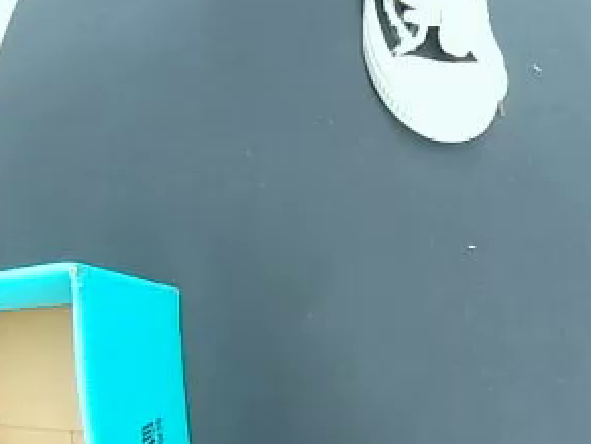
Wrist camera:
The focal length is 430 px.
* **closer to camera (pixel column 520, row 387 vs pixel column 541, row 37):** Pixel column 520, row 387
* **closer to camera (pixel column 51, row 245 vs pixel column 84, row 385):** Pixel column 84, row 385
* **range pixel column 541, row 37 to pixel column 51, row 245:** 48.9cm
